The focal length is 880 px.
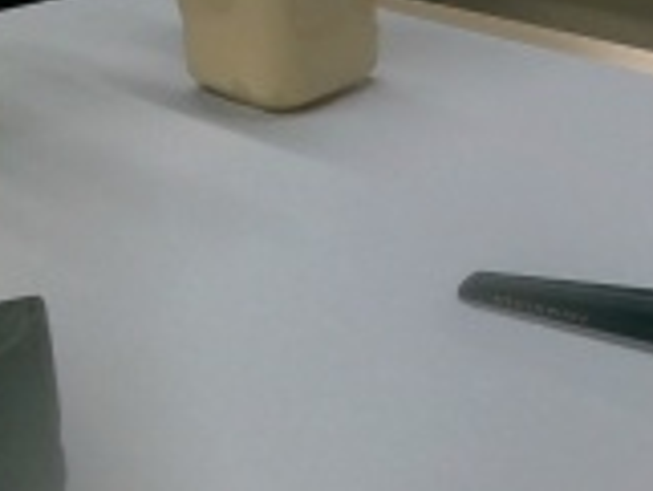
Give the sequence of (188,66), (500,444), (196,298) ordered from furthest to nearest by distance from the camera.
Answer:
(188,66), (196,298), (500,444)

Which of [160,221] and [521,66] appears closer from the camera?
[160,221]

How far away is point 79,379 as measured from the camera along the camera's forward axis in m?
0.262

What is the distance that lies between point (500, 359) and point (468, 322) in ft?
0.069

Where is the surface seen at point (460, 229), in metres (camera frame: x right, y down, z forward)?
(0.051, -0.006, 0.326)

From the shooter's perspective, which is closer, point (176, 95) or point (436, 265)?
point (436, 265)

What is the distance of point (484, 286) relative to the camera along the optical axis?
0.282 metres

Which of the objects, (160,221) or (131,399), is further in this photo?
(160,221)

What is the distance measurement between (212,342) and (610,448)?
0.398 ft

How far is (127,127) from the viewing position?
0.429 metres

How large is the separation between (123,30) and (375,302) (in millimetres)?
357

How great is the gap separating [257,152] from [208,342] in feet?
0.471

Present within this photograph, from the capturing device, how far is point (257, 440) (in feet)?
0.767

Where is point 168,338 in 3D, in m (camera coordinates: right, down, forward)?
(-0.048, 0.029, 0.277)

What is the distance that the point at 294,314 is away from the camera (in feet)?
0.934

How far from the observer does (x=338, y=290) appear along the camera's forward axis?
29.6cm

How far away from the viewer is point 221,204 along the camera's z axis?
35.4 cm

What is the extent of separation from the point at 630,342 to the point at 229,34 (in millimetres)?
252

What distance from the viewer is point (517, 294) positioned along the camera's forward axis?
0.276 metres

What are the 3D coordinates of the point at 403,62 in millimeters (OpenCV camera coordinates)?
(44, -102, 496)

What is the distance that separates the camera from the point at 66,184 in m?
0.379

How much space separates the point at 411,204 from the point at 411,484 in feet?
0.496

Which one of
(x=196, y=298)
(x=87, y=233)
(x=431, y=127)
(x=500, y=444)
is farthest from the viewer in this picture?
(x=431, y=127)
